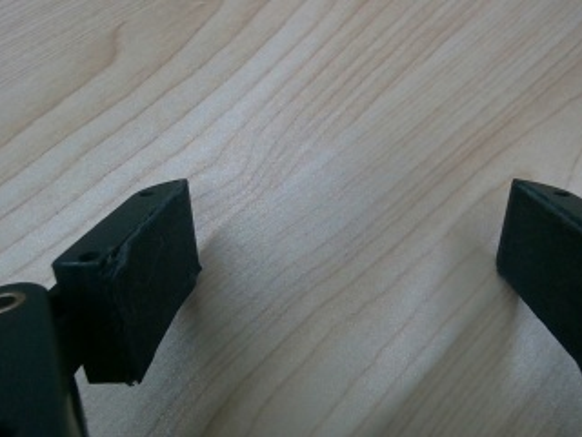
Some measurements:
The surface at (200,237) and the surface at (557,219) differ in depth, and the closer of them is the surface at (557,219).
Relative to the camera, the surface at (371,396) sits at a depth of 9 centimetres.
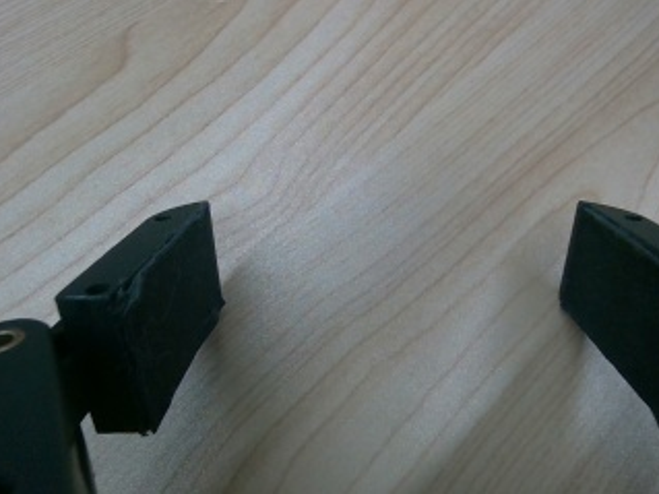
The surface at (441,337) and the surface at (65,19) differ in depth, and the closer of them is the surface at (441,337).
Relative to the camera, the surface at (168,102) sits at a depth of 13 centimetres.
